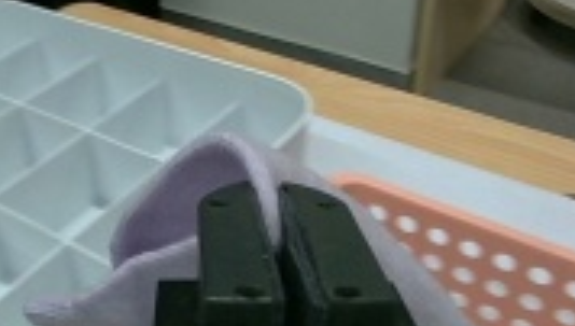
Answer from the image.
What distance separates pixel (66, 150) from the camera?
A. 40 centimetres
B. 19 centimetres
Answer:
A.
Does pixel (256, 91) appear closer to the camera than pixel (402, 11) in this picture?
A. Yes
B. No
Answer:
A.
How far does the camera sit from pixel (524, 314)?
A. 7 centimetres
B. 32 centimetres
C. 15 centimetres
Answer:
B.
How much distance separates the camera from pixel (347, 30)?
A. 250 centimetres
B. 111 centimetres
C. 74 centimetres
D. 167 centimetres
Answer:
D.
